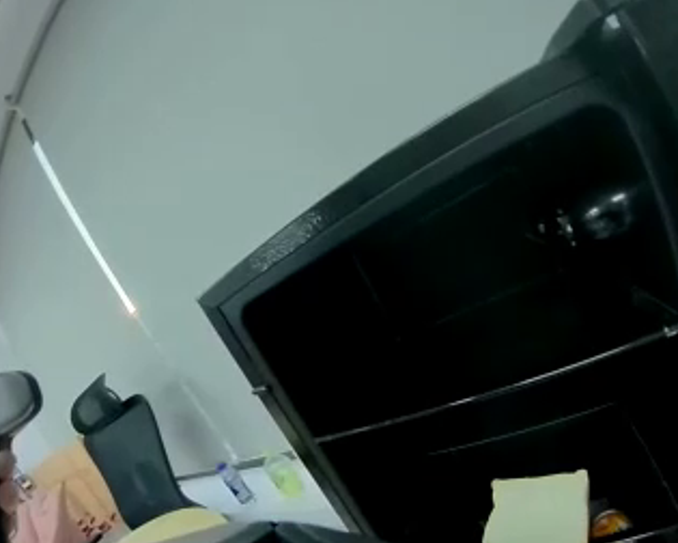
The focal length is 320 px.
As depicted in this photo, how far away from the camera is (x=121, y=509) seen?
920mm

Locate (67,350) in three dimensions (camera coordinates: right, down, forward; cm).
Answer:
(-152.5, 36.2, 141.9)

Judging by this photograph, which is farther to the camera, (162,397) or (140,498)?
(162,397)

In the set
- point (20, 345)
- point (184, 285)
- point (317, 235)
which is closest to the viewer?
point (317, 235)

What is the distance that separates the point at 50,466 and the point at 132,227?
2.140 meters

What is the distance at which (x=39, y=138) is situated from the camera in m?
1.122

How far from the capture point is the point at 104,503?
1.341 metres

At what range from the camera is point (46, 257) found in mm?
1285

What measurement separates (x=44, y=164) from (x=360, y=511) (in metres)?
1.773

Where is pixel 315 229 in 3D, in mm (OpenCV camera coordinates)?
(-17, -31, 243)

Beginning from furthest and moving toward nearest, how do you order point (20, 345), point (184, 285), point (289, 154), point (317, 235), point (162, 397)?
point (20, 345)
point (162, 397)
point (184, 285)
point (289, 154)
point (317, 235)

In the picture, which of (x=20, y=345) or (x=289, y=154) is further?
(x=20, y=345)

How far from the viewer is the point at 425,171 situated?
0.212 m

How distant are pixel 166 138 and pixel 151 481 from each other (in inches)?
47.66

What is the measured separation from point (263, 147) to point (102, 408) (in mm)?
1105

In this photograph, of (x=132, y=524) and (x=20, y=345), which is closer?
(x=132, y=524)

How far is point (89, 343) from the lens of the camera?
1325 millimetres

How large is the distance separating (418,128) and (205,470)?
1.598 metres

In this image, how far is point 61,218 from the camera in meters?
1.180

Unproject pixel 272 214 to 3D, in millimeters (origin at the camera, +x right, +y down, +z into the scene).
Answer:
(-180, -162, 910)

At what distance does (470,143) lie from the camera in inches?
7.90

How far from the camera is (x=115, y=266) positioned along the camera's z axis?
1.139m

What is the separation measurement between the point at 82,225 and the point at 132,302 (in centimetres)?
41.0
